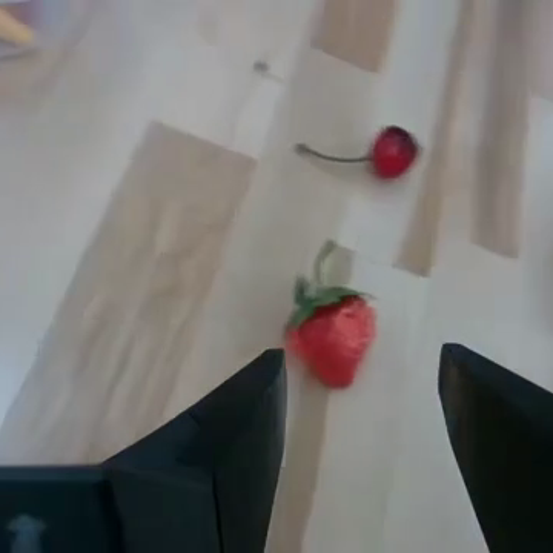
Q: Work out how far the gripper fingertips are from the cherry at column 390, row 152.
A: Approximately 13.3 cm.
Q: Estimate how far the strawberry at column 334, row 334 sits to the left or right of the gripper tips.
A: 0.4 cm to the left.
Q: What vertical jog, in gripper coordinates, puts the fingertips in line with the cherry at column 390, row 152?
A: 3.4 cm up.
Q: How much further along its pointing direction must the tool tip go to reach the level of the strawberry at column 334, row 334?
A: Approximately 5.6 cm.
